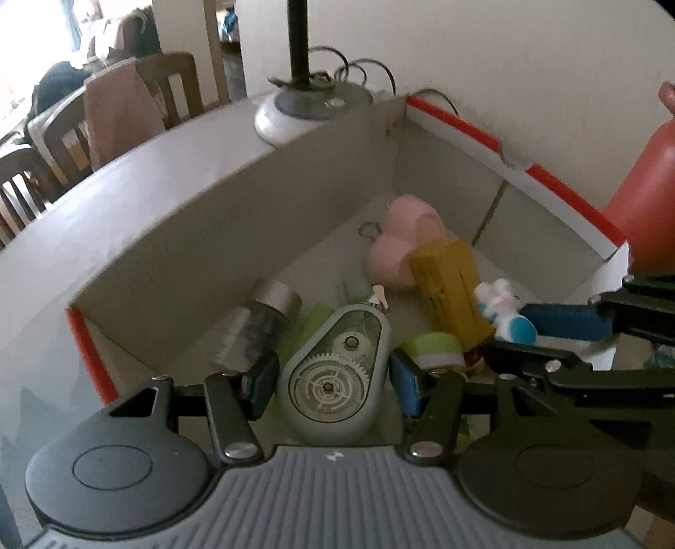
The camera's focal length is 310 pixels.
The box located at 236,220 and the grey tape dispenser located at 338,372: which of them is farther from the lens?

The box.

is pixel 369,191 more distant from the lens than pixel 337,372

Yep.

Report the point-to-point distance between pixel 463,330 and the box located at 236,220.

Approximately 6.1 inches.

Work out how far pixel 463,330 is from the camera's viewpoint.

Approximately 7.3 inches.

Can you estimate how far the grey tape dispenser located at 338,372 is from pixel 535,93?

Approximately 17.1 inches.

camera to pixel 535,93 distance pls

Approximately 12.1 inches.

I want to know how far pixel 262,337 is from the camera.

Approximately 7.6 inches.

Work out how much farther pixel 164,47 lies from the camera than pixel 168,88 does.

Approximately 20.4 inches.

